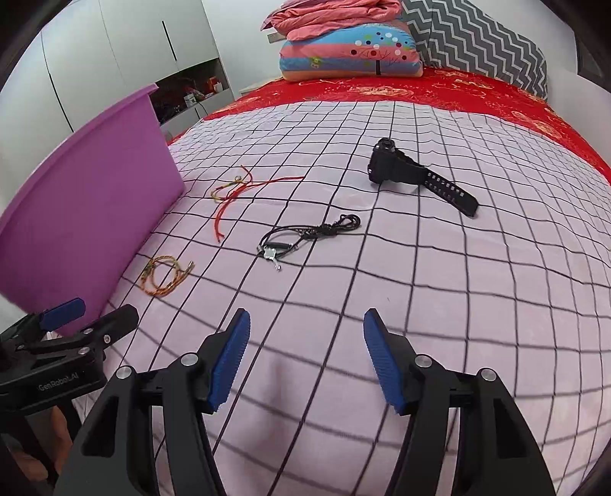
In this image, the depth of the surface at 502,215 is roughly one hundred eighty-seven millimetres.
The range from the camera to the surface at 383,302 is one hundred sixty-four millimetres.
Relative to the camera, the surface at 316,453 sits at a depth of one hundred seven millimetres.
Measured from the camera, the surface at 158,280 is two hundred twenty-one millimetres away.
